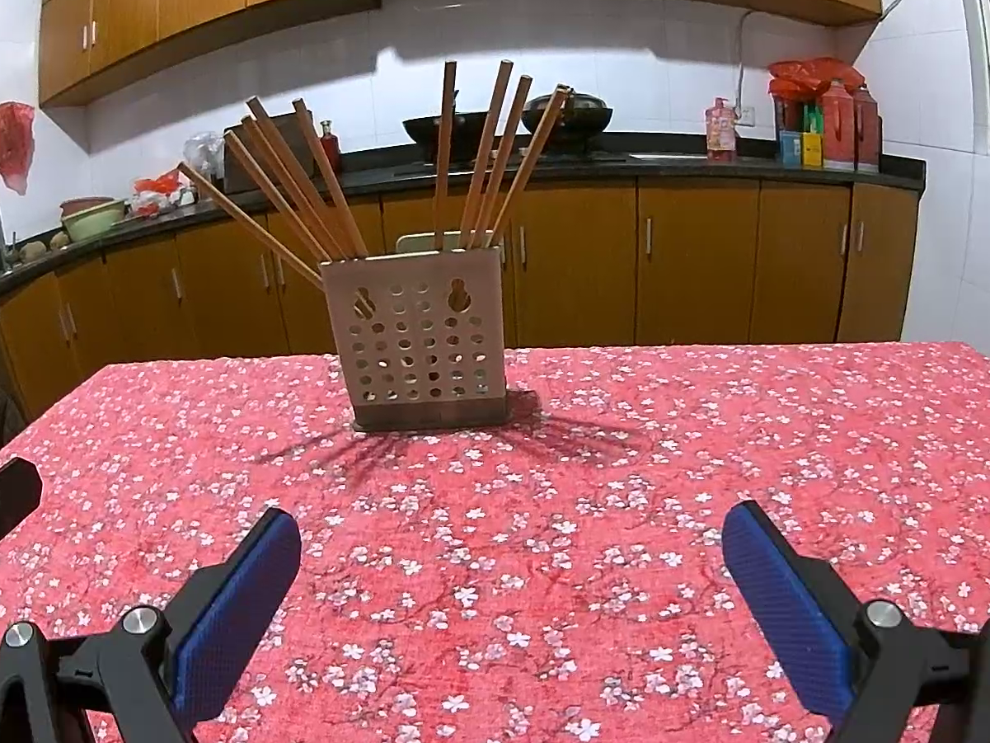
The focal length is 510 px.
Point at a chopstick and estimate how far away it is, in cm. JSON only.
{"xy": [227, 205], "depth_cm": 30.4}
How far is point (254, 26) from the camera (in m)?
1.50
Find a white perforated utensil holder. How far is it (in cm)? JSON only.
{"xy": [419, 324], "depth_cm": 36.9}
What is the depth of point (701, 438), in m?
0.37
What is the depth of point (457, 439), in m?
0.39
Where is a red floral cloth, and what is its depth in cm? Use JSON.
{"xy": [511, 681], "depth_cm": 19.9}
